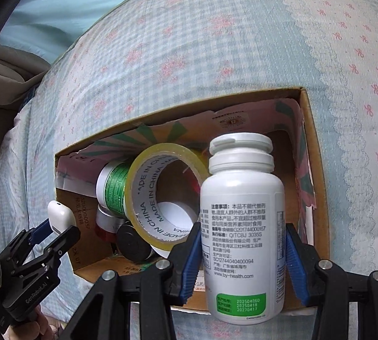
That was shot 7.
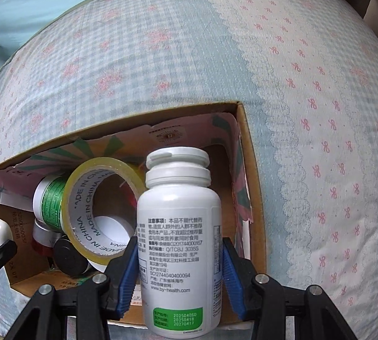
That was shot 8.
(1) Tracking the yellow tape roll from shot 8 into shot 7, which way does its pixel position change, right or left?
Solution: Right.
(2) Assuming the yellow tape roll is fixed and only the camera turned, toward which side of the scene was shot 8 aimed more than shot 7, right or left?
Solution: Right.
